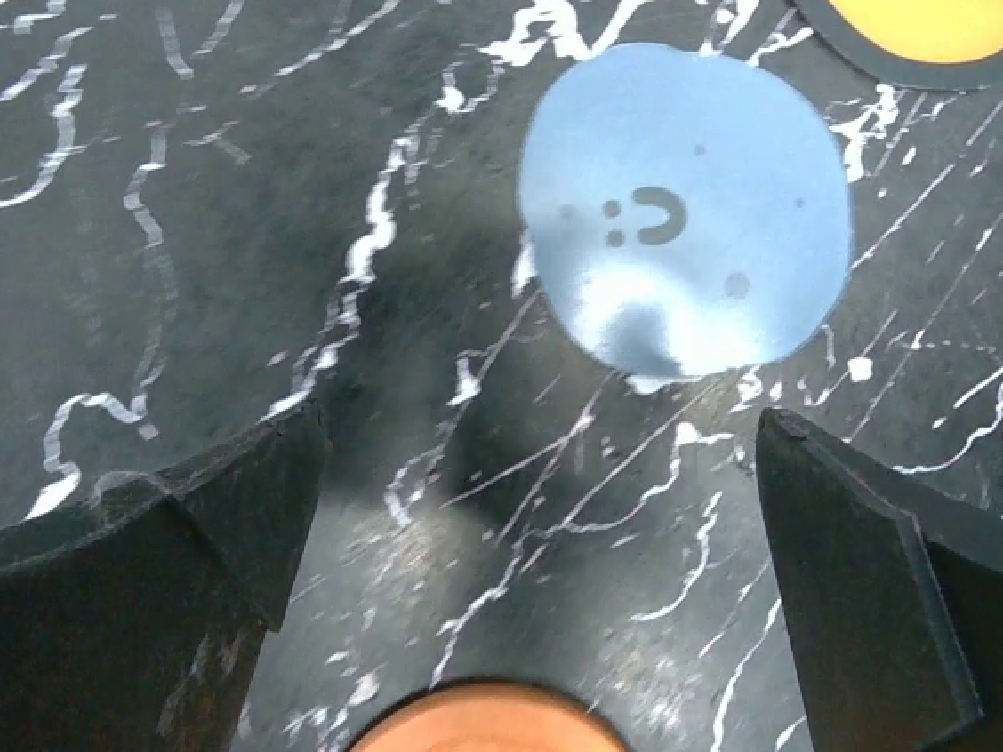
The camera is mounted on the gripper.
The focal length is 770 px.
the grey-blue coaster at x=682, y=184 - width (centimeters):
8.2
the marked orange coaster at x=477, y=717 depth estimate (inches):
7.6
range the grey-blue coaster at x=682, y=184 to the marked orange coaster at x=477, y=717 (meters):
0.144
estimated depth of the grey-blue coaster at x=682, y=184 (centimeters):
19.6
